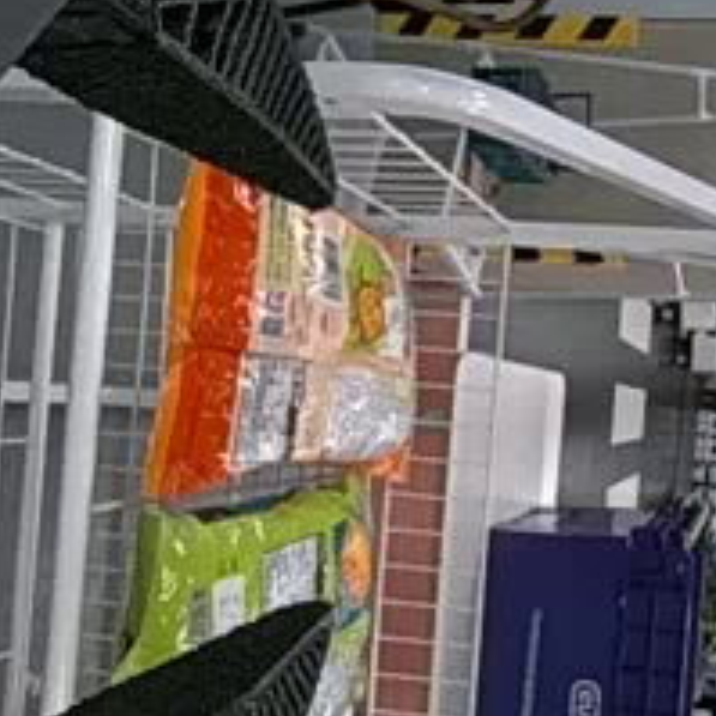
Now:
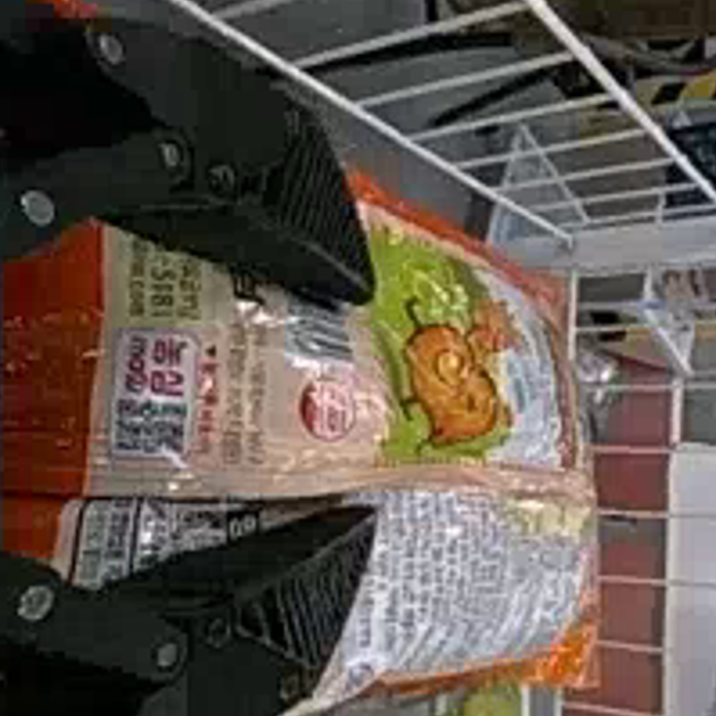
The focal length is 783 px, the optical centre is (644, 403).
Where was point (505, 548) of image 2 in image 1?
[382, 400]
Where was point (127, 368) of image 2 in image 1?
[264, 301]
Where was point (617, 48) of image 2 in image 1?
[431, 2]
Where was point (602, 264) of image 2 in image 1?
[425, 236]
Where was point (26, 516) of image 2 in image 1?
[220, 354]
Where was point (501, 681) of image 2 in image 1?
[360, 471]
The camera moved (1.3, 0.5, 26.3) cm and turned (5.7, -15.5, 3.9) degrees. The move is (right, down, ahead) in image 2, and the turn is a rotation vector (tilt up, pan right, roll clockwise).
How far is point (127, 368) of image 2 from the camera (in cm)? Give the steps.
Same point in image 1: (264, 301)
Lens distortion: small
Corrected for the turn = (264, 301) rotated by (-5.7, 15.5, -3.9) degrees = (499, 402)
Disparity in x = 499 - 127 = 372 px
Pixels from centre = 499 - 644 = -145 px
Depth = (focal length * move right - pixels from centre * move ahead) / disparity = (783 * 1.3 - (-145) * 26.3) / 372 = (1017.9 - (-3813.5)) / 372 = 4831.4 / 372 = 13.0 cm
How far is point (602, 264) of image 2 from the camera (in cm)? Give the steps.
Same point in image 1: (425, 236)
Lens distortion: small
Corrected for the turn = (425, 236) rotated by (-5.7, 15.5, -3.9) degrees = (636, 329)
Disparity in y = 329 - 264 = 65 px
Pixels from centre = 329 - 403 = -74 px
Depth = (focal length * move down - pixels from centre * move ahead) / disparity = (783 * 0.5 - (-74) * 26.3) / 65 = (391.5 - (-1946.2)) / 65 = 2337.7 / 65 = 36.0 cm
